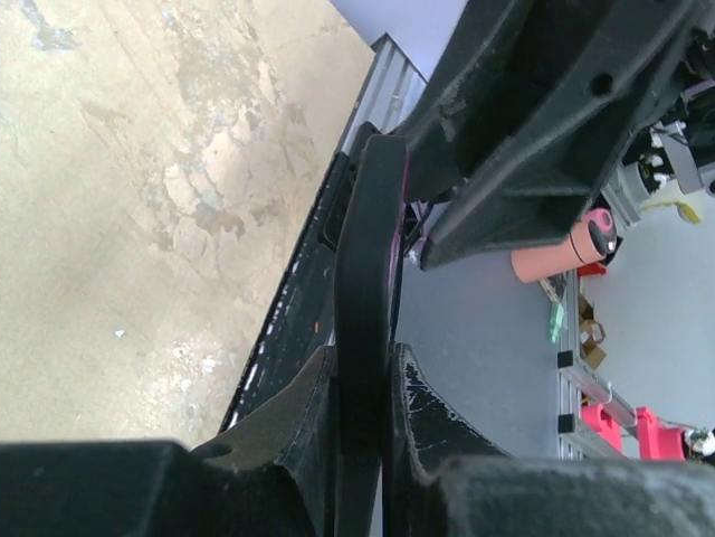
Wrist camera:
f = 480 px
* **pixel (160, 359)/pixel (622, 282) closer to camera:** pixel (160, 359)
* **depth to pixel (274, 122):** 50.8 cm
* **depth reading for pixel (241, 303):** 41.5 cm
